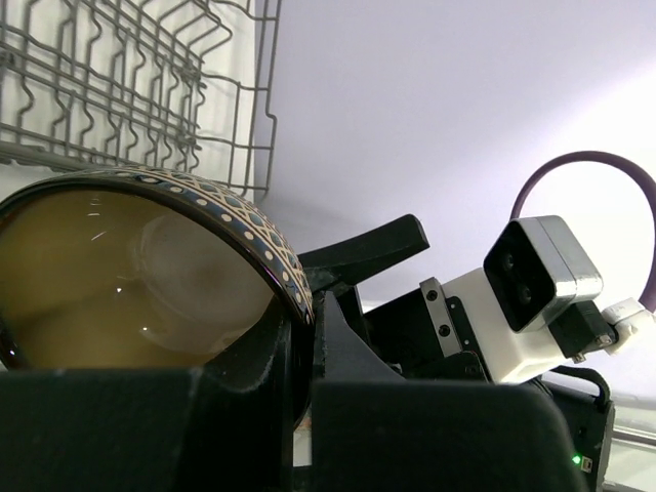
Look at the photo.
I'm wondering how far the spot at pixel (352, 234) is from the spot at pixel (575, 168). Answer in m. Just the number.
0.388
farther from camera: the spot at pixel (134, 302) or the spot at pixel (360, 180)?
spot at pixel (360, 180)
The spot at pixel (386, 292) vs the spot at pixel (575, 168): is the first one nearer the camera?
No.
